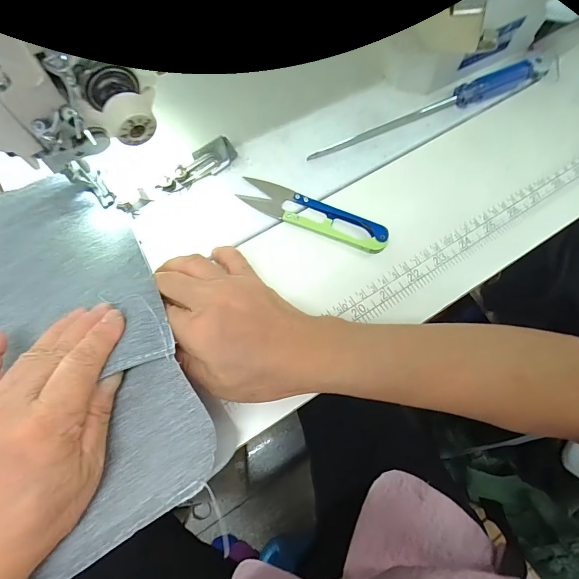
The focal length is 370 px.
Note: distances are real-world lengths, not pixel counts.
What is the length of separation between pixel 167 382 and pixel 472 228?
0.248 metres

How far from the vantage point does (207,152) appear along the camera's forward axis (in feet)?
0.972

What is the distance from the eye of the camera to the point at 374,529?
35.7 centimetres

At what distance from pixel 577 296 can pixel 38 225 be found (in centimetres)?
49.0

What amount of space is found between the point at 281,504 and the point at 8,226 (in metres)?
0.841

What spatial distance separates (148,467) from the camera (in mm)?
199

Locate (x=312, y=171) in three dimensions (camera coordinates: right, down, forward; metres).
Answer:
(0.019, -0.096, 0.299)

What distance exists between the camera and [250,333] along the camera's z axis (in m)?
0.204

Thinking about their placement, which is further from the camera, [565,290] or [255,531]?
[255,531]

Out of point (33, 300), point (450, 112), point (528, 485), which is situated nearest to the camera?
point (33, 300)

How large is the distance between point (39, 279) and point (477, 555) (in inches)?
17.24

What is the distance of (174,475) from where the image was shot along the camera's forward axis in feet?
0.647

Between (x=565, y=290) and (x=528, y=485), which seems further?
(x=528, y=485)

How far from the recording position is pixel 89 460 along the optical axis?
0.591ft

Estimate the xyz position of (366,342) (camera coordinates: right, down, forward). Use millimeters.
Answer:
(44, 30, 208)

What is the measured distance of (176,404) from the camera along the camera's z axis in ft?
0.653

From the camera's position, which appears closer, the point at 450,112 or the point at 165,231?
the point at 165,231

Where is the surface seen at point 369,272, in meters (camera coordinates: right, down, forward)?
(0.060, -0.013, 0.277)

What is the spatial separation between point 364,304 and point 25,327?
0.733 feet

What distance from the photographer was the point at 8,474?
0.518ft

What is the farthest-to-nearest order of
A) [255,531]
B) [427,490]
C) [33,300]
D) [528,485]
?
[255,531]
[528,485]
[427,490]
[33,300]

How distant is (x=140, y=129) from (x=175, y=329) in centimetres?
10.5

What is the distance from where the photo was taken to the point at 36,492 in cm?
16.1
